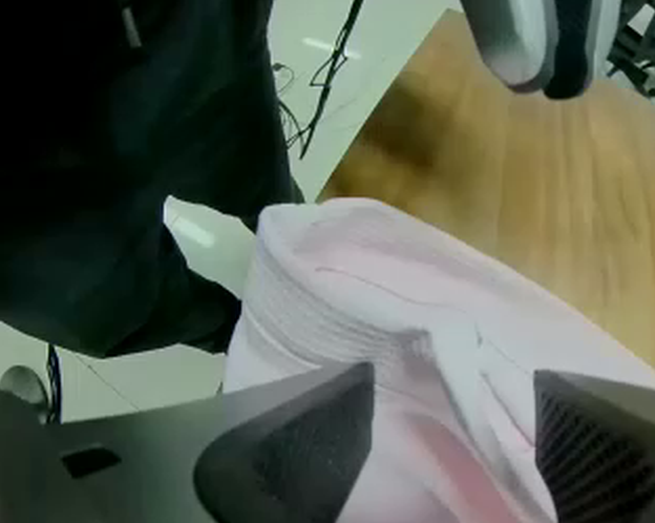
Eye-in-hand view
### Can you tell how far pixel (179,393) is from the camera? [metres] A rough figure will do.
I'd say 0.94 m.

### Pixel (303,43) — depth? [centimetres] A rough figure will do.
Maybe 139 cm.

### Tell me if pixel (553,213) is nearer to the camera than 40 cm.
yes

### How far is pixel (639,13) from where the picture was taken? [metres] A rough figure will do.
Looks like 0.77 m.

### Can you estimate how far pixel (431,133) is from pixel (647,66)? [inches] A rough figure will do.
Roughly 94 in in a straight line.

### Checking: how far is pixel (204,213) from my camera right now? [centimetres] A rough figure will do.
Depth: 109 cm.

